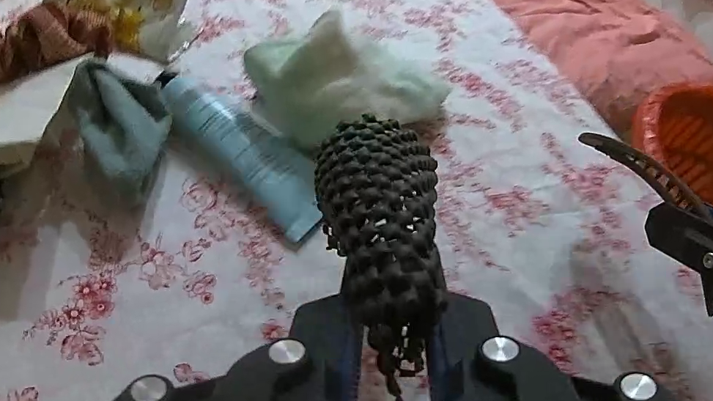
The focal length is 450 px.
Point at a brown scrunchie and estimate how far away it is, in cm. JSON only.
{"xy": [23, 39], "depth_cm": 15.2}
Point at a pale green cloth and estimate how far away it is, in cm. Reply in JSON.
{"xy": [338, 75], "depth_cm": 19.7}
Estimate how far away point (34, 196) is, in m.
0.17
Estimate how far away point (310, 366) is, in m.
0.07
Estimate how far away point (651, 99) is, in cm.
33.8
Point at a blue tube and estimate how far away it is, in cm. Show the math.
Position in the image: (243, 148)
Endpoints: (219, 172), (264, 126)
Apparent size = √((264 - 219)² + (172 - 126)²) = 64 px
Real size ≈ 3.0 cm
Depth = focal length · real size / apparent size = 450 · 3.0 / 64 = 21.1 cm
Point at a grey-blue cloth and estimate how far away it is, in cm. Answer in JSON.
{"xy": [118, 126], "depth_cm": 16.6}
